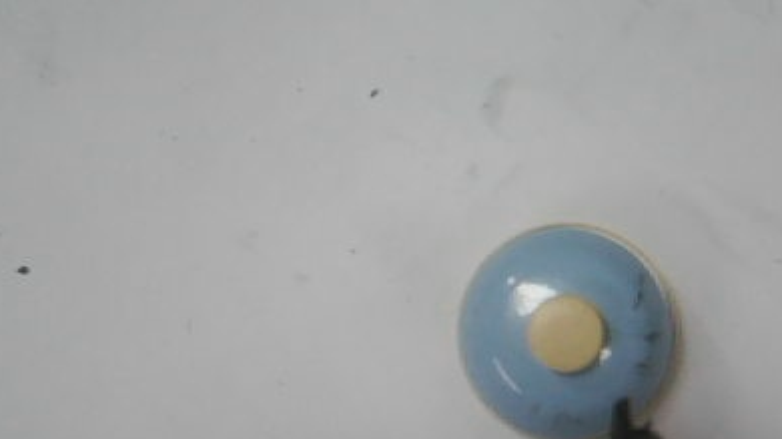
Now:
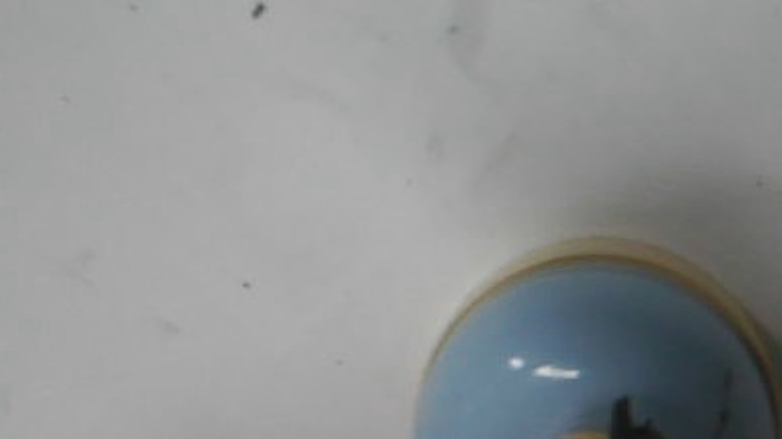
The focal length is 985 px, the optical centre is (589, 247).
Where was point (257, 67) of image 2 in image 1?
[371, 124]
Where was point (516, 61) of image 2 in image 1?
[522, 122]
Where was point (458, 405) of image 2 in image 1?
[491, 291]
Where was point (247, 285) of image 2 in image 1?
[355, 252]
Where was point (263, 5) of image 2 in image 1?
[377, 90]
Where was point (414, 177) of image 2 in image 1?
[460, 188]
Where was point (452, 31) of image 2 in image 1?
[485, 105]
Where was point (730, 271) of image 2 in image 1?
[646, 244]
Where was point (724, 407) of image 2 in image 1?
[640, 289]
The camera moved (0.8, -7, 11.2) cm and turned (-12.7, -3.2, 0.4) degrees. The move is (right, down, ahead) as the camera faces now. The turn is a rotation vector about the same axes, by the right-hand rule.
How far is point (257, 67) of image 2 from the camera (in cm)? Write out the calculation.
Match in image 1: (371, 124)
Lens distortion: small
With the camera's turn undone = (371, 124) rotated by (12.7, 3.2, -0.4) degrees = (416, -104)
Parallax in y = -104 - 67 = -171 px
Pixels from centre = -104 - 247 = -351 px
Depth = (focal length * move down - pixels from centre * move ahead) / parallax = (985 * (-7) - (-351) * 11.2) / (-171) = (-6895 - (-3931.2)) / (-171) = -2963.8 / (-171) = 17.3 cm
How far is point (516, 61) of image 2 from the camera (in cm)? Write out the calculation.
Match in image 1: (522, 122)
Lens distortion: small
With the camera's turn undone = (522, 122) rotated by (12.7, 3.2, -0.4) degrees = (573, -109)
Parallax in y = -109 - 61 = -170 px
Pixels from centre = -109 - 247 = -356 px
Depth = (focal length * move down - pixels from centre * move ahead) / parallax = (985 * (-7) - (-356) * 11.2) / (-170) = (-6895 - (-3987.2)) / (-170) = -2907.8 / (-170) = 17.1 cm
